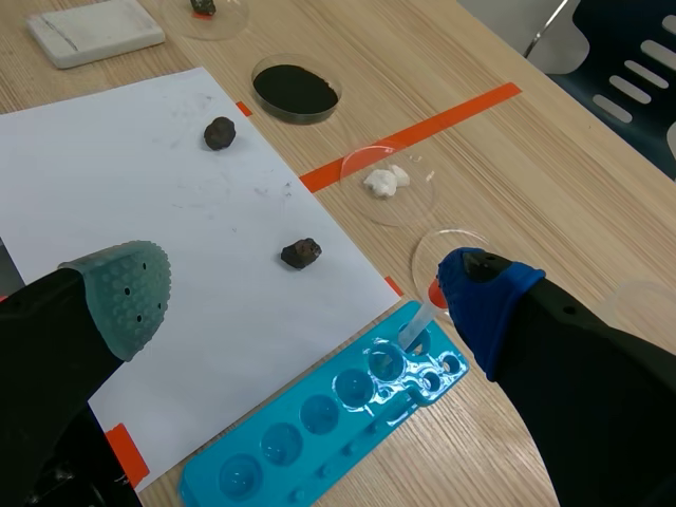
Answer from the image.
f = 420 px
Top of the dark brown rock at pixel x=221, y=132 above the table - 20 mm.
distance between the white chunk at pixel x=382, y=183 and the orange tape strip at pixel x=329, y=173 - 50 mm.
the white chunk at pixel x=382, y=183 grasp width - 27 mm.
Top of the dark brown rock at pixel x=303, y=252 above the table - 21 mm.
